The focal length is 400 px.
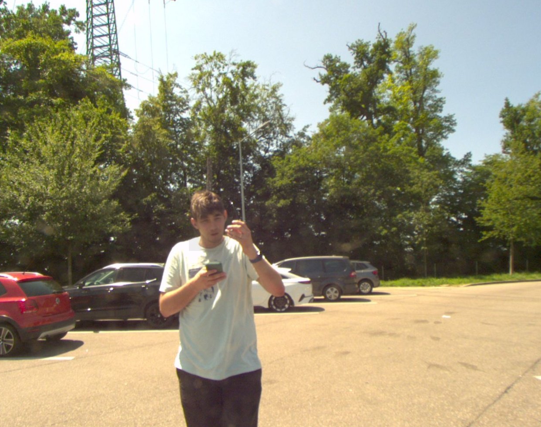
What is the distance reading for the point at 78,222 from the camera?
15.4 m

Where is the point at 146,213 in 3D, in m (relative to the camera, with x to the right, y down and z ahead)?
(-7.25, 0.03, 22.80)

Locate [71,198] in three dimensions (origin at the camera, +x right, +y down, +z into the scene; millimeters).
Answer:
(-7915, -590, 15406)

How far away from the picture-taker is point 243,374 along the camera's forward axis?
1.95m

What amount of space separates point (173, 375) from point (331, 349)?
5.78 m

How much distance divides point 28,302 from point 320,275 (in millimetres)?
10072

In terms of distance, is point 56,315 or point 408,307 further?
point 408,307

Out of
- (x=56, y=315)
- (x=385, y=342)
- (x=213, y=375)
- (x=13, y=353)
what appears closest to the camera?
(x=213, y=375)

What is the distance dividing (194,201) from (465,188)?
24.3 metres

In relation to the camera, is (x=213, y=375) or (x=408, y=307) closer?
(x=213, y=375)

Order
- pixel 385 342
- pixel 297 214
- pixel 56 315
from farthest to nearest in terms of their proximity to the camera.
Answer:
pixel 297 214
pixel 385 342
pixel 56 315

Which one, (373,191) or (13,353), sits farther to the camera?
(373,191)

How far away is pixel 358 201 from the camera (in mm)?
29210

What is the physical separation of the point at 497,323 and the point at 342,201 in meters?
20.6

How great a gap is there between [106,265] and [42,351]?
1498 centimetres

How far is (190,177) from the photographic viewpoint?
1165 inches

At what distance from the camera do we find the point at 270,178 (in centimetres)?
2871

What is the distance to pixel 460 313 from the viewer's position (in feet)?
38.5

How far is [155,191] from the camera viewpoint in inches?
994

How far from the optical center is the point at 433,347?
7.33m

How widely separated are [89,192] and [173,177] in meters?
12.0

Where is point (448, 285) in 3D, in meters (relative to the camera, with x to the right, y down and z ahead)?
(9.55, 3.97, 21.74)

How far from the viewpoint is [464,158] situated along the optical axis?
41388 millimetres
